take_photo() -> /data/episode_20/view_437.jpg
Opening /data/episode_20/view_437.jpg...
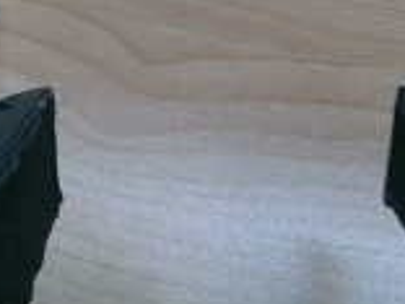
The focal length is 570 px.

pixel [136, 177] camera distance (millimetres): 154
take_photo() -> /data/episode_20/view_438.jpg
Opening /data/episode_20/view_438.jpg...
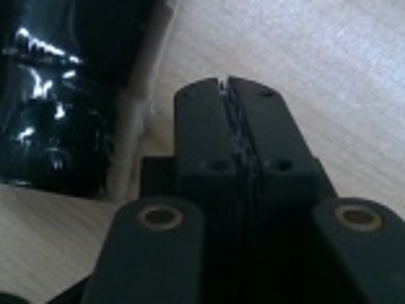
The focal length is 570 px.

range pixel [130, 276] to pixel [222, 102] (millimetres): 44
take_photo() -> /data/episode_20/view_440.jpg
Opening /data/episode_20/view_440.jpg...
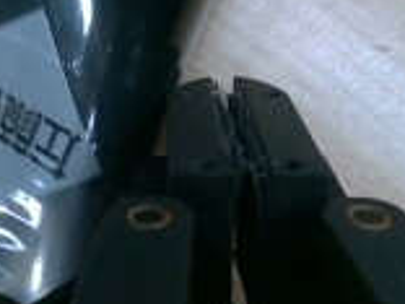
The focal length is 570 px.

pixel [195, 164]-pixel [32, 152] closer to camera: pixel [195, 164]
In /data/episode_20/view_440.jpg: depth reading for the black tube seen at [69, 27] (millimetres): 80
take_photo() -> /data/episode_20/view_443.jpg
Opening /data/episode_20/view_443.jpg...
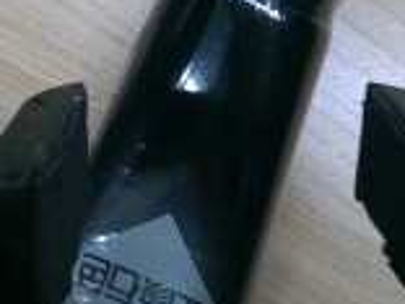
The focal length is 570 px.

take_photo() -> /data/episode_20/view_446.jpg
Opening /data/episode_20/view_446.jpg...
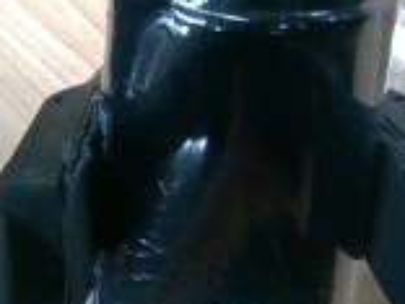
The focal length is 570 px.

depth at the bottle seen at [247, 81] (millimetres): 71
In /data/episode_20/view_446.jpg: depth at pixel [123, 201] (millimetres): 81
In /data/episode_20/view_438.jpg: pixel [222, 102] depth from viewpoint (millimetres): 98
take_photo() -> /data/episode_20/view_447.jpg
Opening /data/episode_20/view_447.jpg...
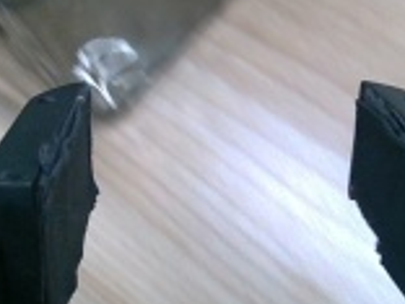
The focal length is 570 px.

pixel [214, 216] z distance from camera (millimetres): 185
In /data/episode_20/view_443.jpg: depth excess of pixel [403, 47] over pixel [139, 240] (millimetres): 38
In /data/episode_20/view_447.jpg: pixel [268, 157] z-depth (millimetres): 189
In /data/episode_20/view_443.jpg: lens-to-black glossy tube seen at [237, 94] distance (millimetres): 119
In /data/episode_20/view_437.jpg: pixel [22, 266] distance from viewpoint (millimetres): 81
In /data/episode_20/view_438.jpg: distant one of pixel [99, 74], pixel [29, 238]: pixel [29, 238]
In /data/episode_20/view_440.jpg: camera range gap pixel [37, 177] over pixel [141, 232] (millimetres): 23
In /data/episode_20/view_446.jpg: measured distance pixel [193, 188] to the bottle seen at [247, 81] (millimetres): 16
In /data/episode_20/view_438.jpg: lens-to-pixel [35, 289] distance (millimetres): 138
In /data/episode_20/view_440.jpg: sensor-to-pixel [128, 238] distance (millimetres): 68
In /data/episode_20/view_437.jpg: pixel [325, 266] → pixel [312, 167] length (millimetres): 26
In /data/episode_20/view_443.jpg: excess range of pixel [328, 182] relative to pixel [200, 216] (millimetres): 29
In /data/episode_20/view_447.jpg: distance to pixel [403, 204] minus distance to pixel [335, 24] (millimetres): -116
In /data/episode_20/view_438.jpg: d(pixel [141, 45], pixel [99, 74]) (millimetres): 10
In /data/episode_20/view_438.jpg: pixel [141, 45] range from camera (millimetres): 112
